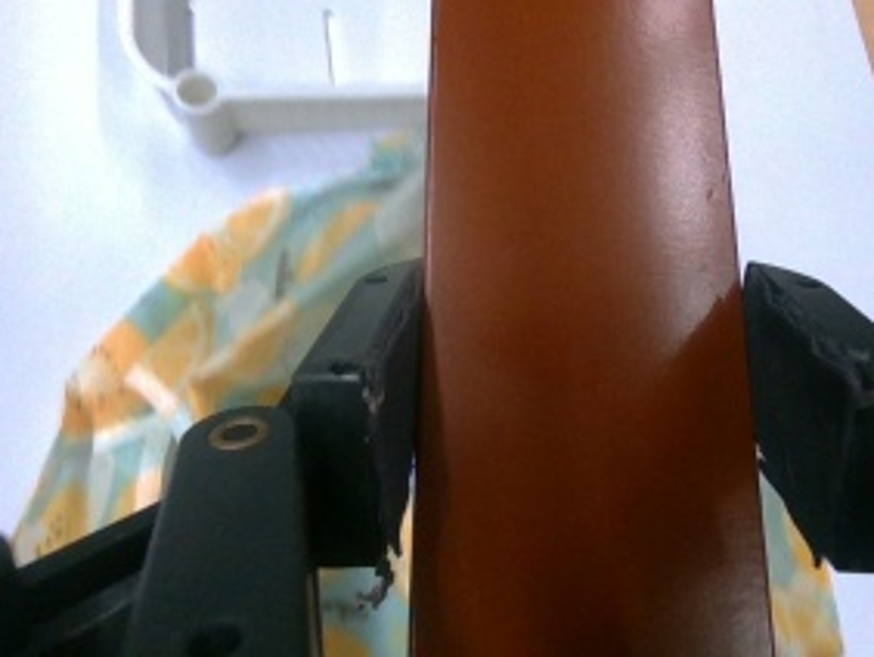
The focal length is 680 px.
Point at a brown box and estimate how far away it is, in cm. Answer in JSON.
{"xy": [574, 268], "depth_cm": 8.7}
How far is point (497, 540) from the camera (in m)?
0.079
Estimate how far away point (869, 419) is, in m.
0.066
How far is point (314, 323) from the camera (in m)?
0.190
